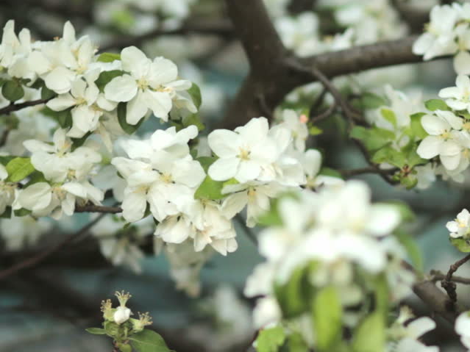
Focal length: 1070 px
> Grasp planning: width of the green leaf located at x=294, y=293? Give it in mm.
16 mm
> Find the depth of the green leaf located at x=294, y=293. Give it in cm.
45.1 cm
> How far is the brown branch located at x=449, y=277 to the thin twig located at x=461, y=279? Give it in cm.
1.5 cm
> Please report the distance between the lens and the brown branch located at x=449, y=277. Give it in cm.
56.3 cm
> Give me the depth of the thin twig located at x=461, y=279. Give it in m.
0.576 m
